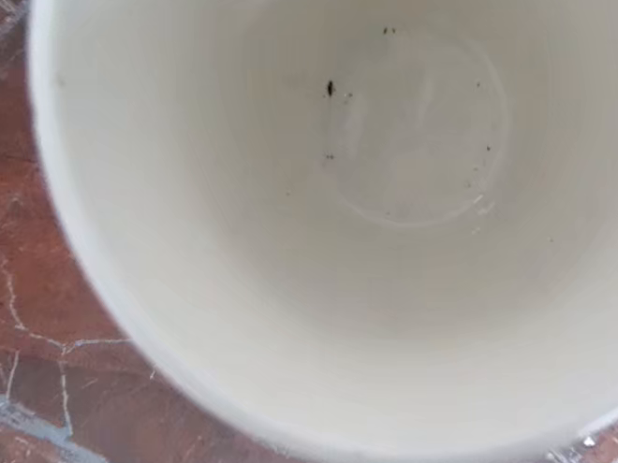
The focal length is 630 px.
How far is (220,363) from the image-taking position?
7.3 centimetres

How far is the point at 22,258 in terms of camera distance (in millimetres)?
198

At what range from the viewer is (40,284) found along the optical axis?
19.8cm

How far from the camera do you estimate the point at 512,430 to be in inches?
2.67

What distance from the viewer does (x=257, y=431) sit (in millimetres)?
71

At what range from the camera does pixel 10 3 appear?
191 mm

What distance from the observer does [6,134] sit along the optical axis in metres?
0.195

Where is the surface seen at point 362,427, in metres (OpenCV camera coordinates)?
(0.006, 0.021, 0.071)

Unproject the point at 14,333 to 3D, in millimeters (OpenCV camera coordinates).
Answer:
(-87, 28, 201)

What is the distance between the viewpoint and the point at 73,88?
2.87 inches

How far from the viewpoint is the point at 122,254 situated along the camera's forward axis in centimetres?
7.4

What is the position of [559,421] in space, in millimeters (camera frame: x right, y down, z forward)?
(27, 19, 67)
